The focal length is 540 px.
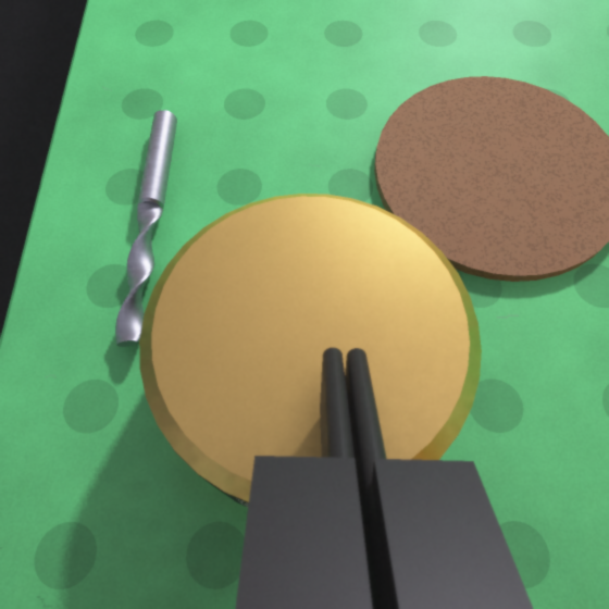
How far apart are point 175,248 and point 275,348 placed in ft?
0.23

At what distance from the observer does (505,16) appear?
0.23m

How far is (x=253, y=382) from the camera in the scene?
12.4cm

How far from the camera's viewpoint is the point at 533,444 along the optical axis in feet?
0.50

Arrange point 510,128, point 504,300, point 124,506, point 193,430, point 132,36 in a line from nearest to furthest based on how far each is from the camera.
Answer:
point 193,430, point 124,506, point 504,300, point 510,128, point 132,36

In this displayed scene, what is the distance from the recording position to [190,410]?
0.12 meters

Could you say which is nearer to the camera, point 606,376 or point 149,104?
point 606,376

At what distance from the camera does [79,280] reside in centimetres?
17.5

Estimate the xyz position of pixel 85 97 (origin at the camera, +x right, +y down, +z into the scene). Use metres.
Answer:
(-0.086, -0.081, 0.210)

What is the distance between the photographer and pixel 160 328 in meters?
0.13

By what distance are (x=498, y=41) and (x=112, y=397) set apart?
0.672 ft

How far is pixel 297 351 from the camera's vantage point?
128mm

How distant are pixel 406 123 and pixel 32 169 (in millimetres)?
1116

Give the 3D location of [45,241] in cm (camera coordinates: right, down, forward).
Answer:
(-8.8, -2.1, 18.1)

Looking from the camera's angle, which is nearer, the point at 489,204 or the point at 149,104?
the point at 489,204

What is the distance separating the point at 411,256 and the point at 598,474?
8.2cm

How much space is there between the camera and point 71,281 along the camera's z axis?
17.5cm
